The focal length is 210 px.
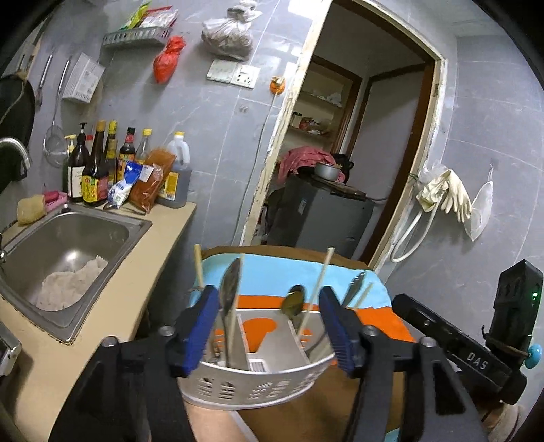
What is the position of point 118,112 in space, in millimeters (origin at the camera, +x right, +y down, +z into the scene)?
(-572, -476, 534)

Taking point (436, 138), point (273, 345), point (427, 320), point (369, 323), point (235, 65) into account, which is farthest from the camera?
point (436, 138)

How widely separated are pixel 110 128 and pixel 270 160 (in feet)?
2.064

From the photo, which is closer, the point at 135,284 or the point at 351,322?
the point at 351,322

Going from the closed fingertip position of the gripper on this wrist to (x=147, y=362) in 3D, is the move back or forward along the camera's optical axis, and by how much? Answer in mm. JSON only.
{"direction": "back", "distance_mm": 73}

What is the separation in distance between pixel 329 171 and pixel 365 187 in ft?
1.101

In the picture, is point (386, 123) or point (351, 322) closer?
point (351, 322)

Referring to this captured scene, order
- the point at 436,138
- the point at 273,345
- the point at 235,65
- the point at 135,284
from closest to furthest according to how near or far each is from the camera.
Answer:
the point at 273,345
the point at 135,284
the point at 235,65
the point at 436,138

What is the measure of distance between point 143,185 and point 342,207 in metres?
1.115

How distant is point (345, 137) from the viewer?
1836 millimetres

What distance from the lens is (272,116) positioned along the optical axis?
0.656 m

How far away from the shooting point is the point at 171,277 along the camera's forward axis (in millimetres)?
873

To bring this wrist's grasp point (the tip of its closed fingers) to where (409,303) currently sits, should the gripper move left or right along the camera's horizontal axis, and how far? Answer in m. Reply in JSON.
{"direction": "right", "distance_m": 0.118}

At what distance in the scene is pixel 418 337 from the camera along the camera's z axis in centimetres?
73.6

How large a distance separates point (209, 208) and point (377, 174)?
1.255 metres

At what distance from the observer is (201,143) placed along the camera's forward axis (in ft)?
2.173

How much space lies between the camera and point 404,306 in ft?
0.470

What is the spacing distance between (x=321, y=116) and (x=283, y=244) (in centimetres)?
142.0

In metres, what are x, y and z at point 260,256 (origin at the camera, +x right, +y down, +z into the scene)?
(-0.022, 0.049, 0.521)

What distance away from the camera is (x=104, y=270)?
31.1 centimetres

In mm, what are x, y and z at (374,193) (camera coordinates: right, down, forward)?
(780, -319, 1380)

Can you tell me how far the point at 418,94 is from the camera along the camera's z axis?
90.4 centimetres

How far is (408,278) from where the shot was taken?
91.4cm

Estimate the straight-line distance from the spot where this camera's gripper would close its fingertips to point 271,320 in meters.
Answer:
0.114

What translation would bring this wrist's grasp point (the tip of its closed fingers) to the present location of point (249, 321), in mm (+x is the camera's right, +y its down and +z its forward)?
(-22, 61, 92)

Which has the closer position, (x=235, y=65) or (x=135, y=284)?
(x=135, y=284)

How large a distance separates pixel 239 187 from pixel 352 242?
0.991 meters
